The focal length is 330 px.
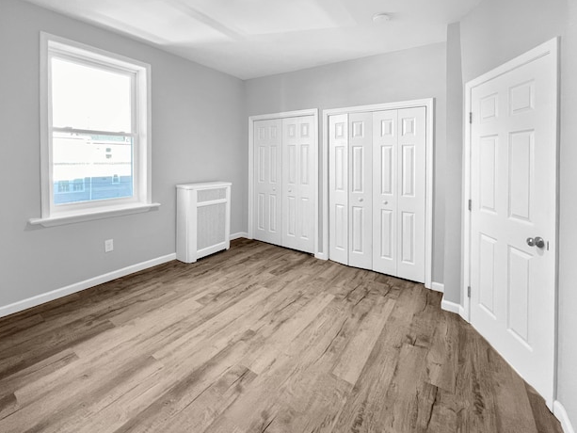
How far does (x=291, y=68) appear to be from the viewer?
179 inches

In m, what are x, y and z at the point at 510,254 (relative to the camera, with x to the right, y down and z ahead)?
(1.48, 0.25, 2.20)

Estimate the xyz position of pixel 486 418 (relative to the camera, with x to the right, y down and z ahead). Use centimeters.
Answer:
(102, 104, 171)

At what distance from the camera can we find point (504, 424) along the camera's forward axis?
1.67 meters

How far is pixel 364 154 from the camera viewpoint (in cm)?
399

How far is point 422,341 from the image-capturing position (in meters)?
2.48

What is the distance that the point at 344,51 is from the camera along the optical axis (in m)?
3.82

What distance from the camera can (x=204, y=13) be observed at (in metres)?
2.94

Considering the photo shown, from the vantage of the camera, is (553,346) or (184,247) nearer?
(553,346)

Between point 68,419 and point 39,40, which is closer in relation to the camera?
point 68,419

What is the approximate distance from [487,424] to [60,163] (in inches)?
153

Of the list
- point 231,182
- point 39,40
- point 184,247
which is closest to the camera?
point 39,40

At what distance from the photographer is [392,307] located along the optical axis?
3.07 metres

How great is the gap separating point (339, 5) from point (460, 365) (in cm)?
292

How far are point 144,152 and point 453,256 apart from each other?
11.5 feet

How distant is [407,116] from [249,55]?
6.74ft

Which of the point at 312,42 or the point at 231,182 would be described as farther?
the point at 231,182

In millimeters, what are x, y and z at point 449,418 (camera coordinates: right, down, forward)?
(833, 1045, 1713)

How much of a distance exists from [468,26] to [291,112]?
2483mm

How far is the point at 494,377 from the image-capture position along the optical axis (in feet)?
6.72

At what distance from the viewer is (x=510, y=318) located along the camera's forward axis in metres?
2.20

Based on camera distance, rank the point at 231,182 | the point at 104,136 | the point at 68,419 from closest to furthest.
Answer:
the point at 68,419 → the point at 104,136 → the point at 231,182

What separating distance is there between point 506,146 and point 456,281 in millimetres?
1306
